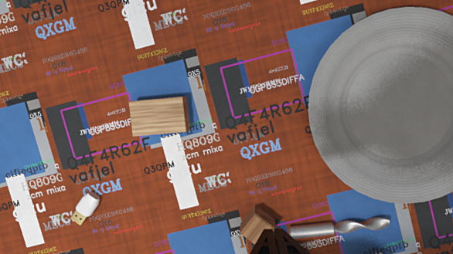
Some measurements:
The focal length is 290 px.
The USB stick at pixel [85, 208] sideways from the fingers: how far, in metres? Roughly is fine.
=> It's 0.17 metres left.
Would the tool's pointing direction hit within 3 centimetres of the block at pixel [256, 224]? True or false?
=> False
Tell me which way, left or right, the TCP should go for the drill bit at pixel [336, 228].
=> I'd say right.
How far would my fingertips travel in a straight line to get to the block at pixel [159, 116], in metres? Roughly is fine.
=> I'd put it at 0.15 metres.
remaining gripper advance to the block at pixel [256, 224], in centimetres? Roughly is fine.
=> 10 centimetres in the pointing direction.
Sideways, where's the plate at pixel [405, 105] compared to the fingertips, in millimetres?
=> Best guess: 129 millimetres right.
